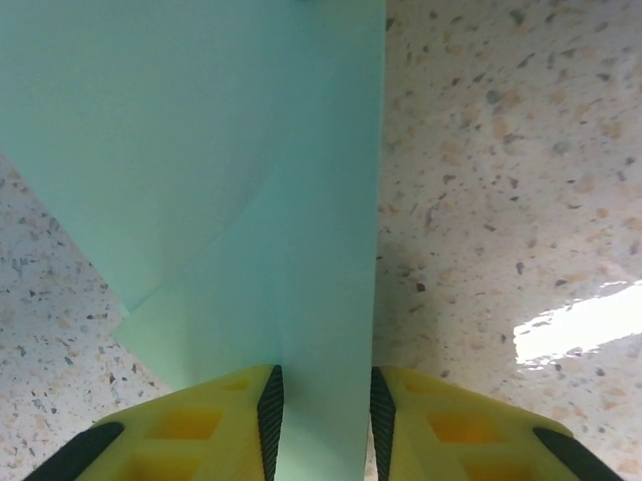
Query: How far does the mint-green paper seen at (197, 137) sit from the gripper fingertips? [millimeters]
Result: Approximately 67 millimeters.
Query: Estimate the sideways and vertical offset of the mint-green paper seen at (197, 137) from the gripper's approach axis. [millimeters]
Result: 32 millimeters to the left, then 52 millimeters up.
